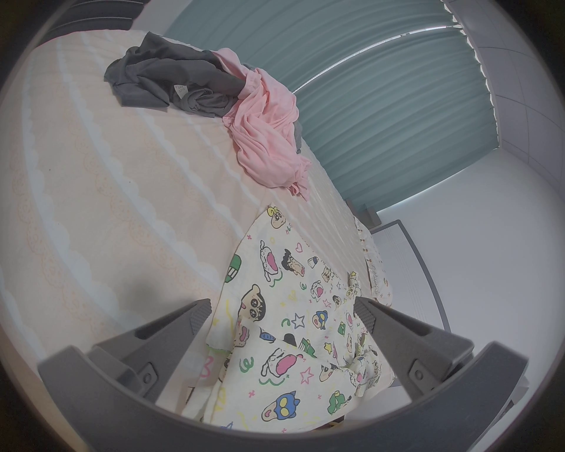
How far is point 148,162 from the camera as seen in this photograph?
0.417 feet

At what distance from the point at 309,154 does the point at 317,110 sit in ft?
2.04

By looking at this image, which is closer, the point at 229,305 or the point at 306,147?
the point at 229,305

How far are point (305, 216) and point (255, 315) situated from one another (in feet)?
0.99

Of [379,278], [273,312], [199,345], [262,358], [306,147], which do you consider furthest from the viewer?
[306,147]

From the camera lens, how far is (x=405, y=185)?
1.45m

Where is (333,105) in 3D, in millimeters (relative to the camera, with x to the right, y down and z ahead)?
(468, -1092, 1117)

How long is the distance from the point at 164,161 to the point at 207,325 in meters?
0.18

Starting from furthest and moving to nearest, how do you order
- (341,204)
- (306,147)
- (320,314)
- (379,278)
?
(341,204) → (306,147) → (379,278) → (320,314)

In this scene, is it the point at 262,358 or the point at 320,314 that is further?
the point at 320,314

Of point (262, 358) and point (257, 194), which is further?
point (257, 194)

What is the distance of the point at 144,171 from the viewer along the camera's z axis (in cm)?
12.1

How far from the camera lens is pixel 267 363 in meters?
0.12

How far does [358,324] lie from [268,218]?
1.561 feet

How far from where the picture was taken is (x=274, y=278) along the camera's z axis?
0.699 feet

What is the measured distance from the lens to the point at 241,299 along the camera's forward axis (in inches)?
6.07

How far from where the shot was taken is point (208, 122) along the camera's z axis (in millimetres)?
242

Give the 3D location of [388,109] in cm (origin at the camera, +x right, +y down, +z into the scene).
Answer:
(99.6, -108.6, 101.2)

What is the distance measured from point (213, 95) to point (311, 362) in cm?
45.9

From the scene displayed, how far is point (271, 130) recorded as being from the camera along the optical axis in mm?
280

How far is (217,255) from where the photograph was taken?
0.16 m

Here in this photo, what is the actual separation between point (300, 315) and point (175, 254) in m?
0.19

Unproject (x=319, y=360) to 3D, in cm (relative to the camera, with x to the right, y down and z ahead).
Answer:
(5.5, 19.6, 17.5)
